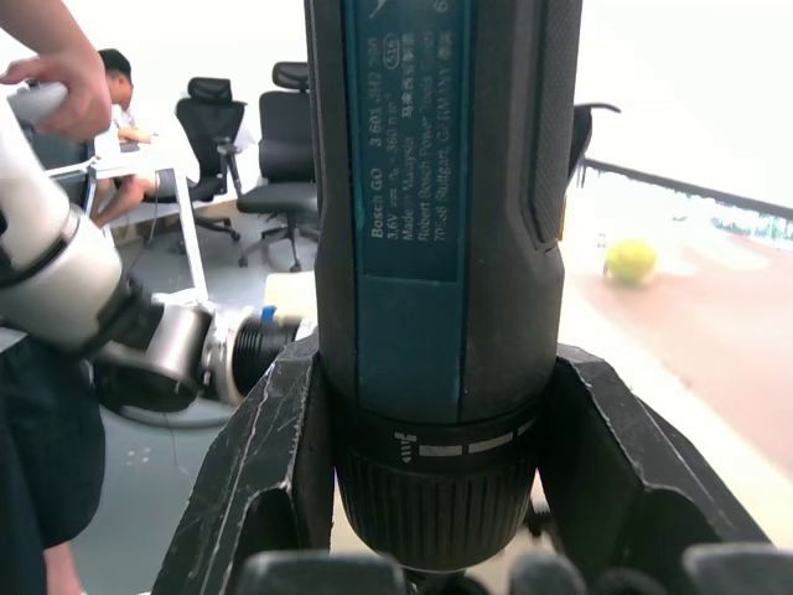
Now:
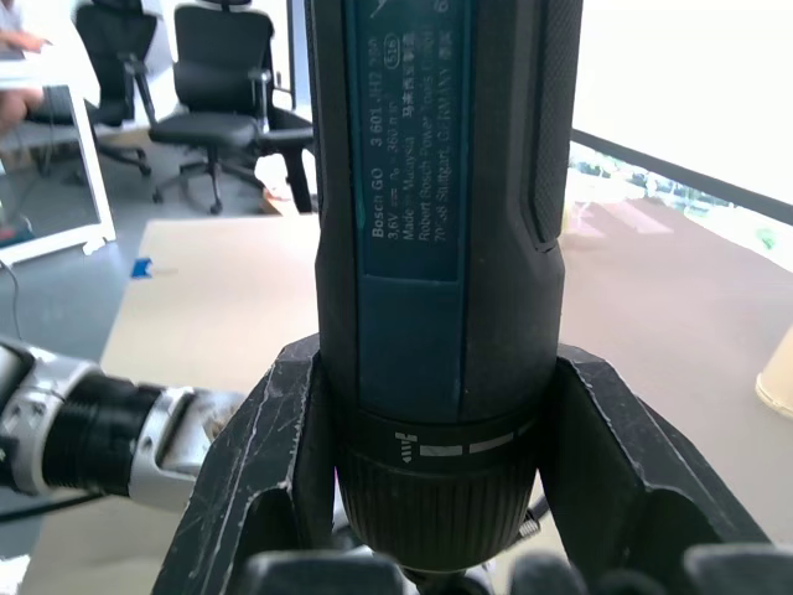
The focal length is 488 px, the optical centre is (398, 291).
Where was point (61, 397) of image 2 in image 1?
hidden
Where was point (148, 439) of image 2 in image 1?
hidden
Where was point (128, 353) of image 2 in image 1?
hidden
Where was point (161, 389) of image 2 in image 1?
hidden
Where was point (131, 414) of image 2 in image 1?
hidden
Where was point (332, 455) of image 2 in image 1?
on the gripper
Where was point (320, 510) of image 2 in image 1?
on the gripper
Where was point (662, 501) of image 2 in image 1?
on the gripper
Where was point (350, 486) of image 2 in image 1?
on the gripper
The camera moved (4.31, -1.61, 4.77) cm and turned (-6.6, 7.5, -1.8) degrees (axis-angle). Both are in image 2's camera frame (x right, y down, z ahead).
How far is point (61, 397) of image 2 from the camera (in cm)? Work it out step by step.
Same point in image 1: hidden, so can't triangulate
Estimated depth ≈ 21.8 cm
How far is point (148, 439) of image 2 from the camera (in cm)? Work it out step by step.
Same point in image 1: hidden, so can't triangulate
Estimated depth ≈ 21.5 cm
